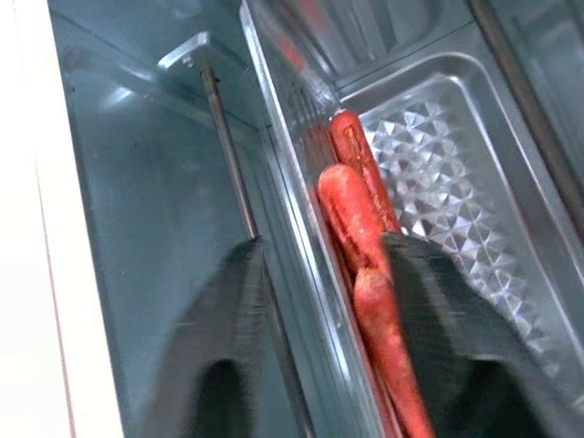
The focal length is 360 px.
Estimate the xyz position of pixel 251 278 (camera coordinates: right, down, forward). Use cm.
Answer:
(-0.8, 1.3, 7.7)

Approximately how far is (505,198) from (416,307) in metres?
0.22

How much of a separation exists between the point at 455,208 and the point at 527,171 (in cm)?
5.0

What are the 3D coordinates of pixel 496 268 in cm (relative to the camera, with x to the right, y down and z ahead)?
(14.4, 3.5, 24.7)

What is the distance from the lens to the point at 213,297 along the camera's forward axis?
0.07m

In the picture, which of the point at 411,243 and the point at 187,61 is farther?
the point at 187,61

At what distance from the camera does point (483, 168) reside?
254mm

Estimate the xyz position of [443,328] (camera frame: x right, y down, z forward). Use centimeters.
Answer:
(2.8, 2.0, 6.4)

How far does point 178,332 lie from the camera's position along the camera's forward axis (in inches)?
2.56

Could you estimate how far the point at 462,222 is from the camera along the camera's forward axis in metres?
0.26

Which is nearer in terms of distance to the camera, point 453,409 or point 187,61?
point 453,409

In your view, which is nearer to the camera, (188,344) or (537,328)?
(188,344)

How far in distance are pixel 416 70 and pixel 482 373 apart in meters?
0.25

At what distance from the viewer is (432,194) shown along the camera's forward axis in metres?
0.27

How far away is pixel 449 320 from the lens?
0.208 ft

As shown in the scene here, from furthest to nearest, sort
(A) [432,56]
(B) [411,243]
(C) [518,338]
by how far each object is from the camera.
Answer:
(A) [432,56]
(B) [411,243]
(C) [518,338]

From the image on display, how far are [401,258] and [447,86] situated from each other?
230 millimetres

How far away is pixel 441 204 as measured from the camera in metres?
0.26

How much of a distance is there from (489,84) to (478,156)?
0.160 feet

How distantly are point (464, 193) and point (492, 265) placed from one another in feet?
0.17

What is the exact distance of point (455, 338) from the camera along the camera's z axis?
0.199 ft

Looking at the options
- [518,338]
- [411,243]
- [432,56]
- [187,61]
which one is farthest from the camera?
[432,56]

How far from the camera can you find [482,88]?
0.816 feet
